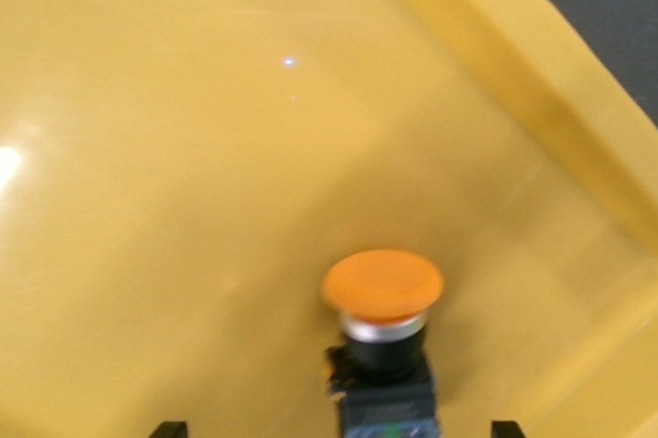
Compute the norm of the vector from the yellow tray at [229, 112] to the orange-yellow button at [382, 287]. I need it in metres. 0.074 meters
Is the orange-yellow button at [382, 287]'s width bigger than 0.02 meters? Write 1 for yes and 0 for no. 1
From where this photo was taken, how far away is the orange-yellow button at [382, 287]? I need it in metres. 0.167 meters
